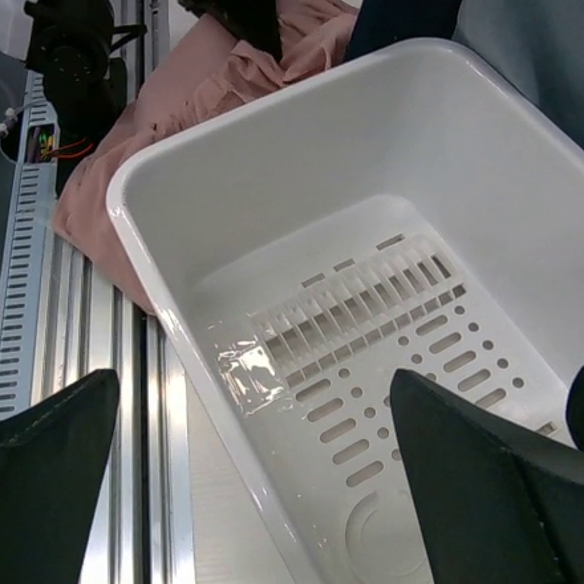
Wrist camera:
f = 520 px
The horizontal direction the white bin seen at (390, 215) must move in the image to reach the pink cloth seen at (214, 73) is left.
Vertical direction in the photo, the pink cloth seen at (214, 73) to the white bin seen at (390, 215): down.
